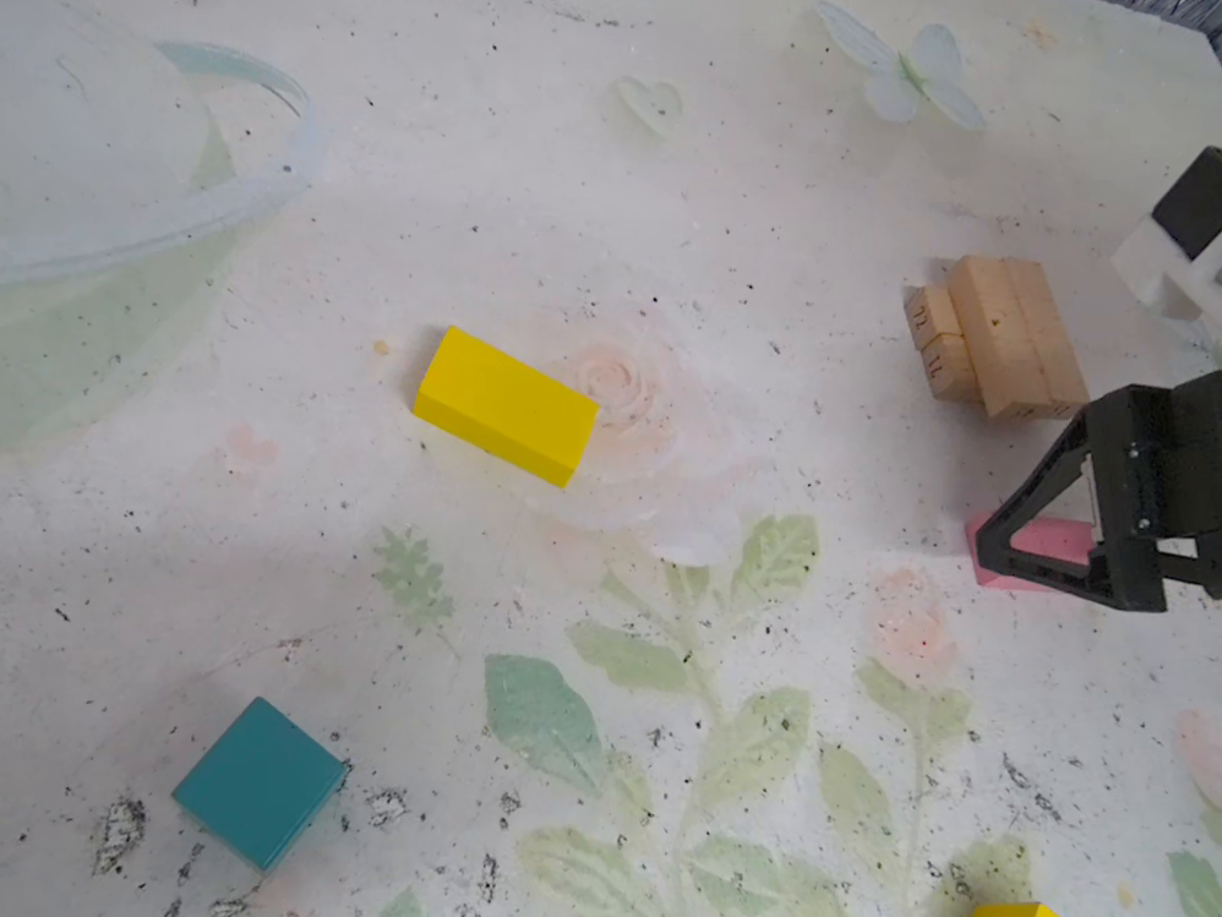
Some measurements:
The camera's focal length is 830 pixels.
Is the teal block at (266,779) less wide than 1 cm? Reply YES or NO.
NO
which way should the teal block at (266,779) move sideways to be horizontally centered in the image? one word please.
right
